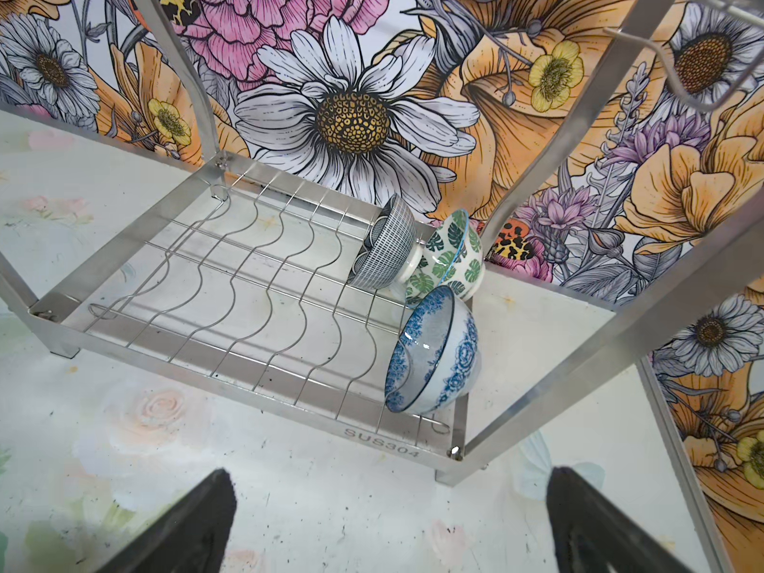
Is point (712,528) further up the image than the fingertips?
no
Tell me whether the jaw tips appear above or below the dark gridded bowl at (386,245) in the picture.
below
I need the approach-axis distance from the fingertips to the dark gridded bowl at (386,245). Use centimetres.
25.9
